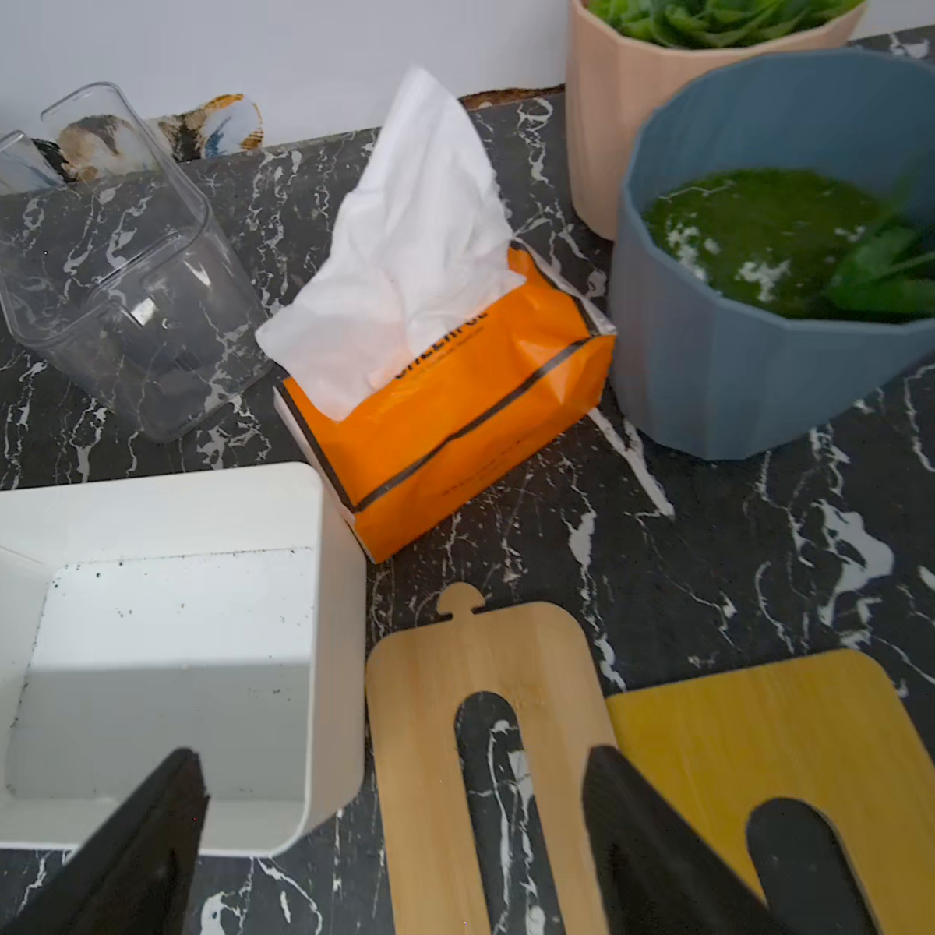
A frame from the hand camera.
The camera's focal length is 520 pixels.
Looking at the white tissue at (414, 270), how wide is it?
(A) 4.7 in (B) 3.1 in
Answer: B
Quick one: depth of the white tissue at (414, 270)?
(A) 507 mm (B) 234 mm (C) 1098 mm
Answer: B
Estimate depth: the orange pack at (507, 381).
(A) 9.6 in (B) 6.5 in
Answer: A
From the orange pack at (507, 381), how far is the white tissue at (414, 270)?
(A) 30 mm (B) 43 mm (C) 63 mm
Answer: C
